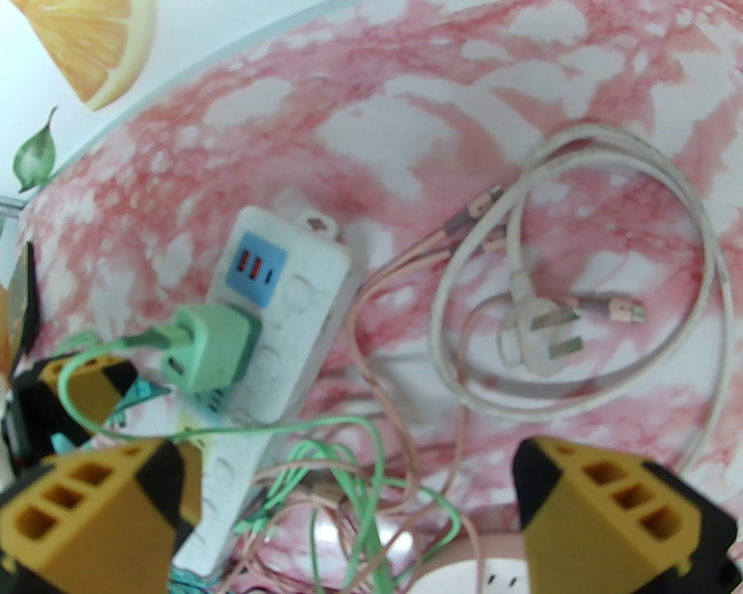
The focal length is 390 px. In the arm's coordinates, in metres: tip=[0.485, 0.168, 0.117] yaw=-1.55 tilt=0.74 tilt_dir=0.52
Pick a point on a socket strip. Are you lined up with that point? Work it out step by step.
Socket strip: at (450, 572)
Where the gripper would land if lowered vertically: (439, 405)
Error right in the image: about 0.015 m
Error up in the image: about -0.092 m
Image right, in the arm's axes = (cos(yaw), sin(yaw)) = (cos(-1.55), sin(-1.55)) = (0.021, -1.000)
Image up, in the arm's axes = (-sin(yaw), cos(yaw)) = (1.000, 0.021)
Move = error right * image right + error up * image up = 0.015 * (0.021, -1.000) + (-0.092) * (1.000, 0.021) = (-0.092, -0.017) m
New position = tip + move = (0.485, 0.168) + (-0.092, -0.017) = (0.393, 0.151) m
Length of the move = sqrt((-0.092)^2 + (-0.017)^2) = 0.094 m
Lined up (within 0.02 m)? 0.094 >= 0.02, so no
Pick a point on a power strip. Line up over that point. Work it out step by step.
Power strip: at (285, 273)
Where the gripper would land if lowered vertically: (439, 405)
Error right in the image: about -0.073 m
Error up in the image: about 0.071 m
Image right, in the arm's axes = (cos(yaw), sin(yaw)) = (cos(-1.55), sin(-1.55)) = (0.021, -1.000)
Image up, in the arm's axes = (-sin(yaw), cos(yaw)) = (1.000, 0.021)
Move = error right * image right + error up * image up = -0.073 * (0.021, -1.000) + 0.071 * (1.000, 0.021) = (0.069, 0.074) m
New position = tip + move = (0.485, 0.168) + (0.069, 0.074) = (0.554, 0.242) m
Length of the move = sqrt(0.069^2 + 0.074^2) = 0.101 m
Lined up already (within 0.02 m)? 0.101 >= 0.02, so no
